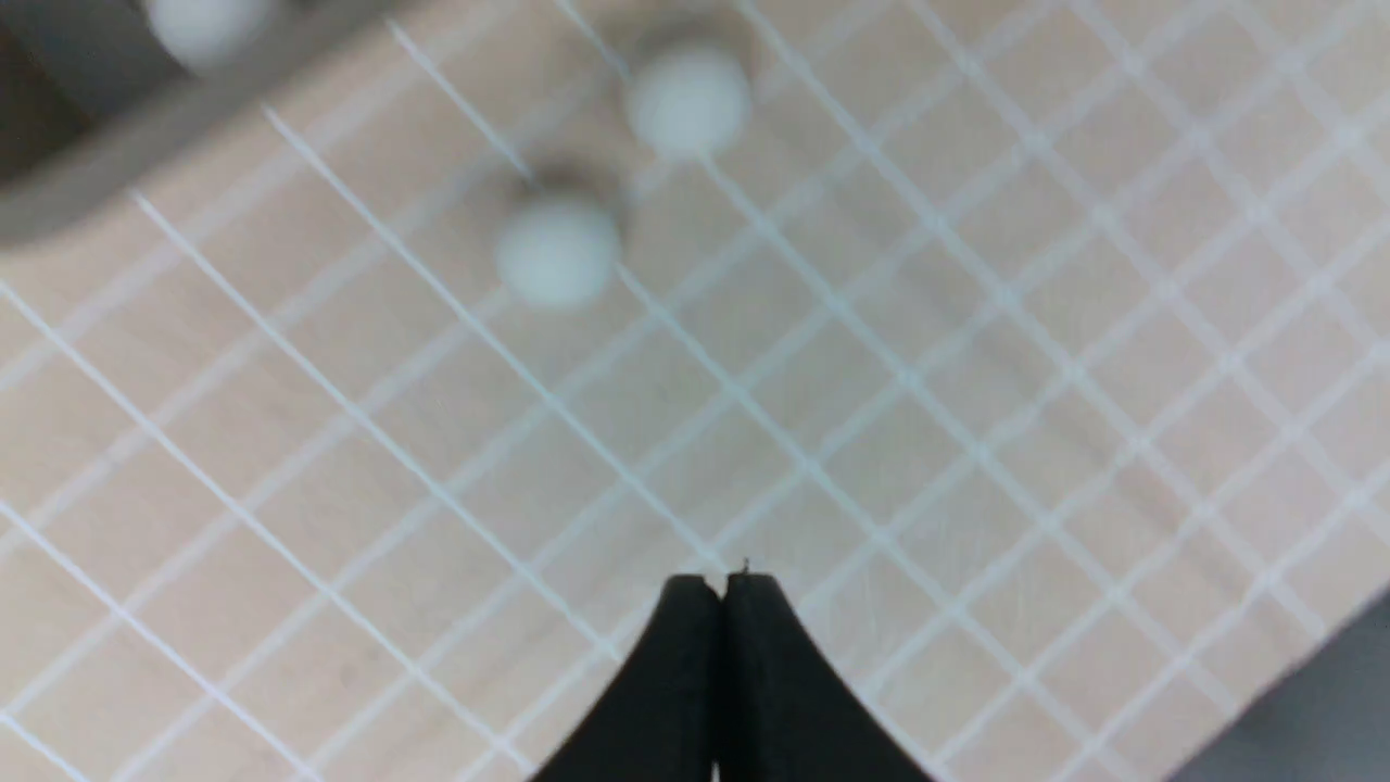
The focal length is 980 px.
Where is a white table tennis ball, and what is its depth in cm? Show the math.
Position in the image: (561, 237)
Endpoints: (496, 250), (621, 250)
Span in pixels = 621 - 496 = 125 px
Physical span ~ 4.2 cm
Distance from the camera = focal length * physical span / span in pixels = 980 * 4.2 / 125 = 32.9 cm
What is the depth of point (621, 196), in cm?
33.5
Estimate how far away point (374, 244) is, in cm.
32.2
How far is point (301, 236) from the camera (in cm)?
31.9
